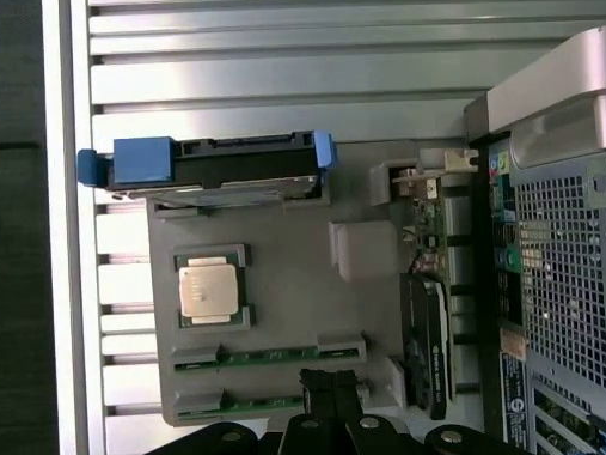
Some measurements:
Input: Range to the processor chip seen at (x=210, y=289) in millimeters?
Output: 353 mm
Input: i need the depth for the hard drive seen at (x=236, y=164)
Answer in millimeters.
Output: 220 mm
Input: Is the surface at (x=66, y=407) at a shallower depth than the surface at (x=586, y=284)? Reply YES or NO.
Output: NO
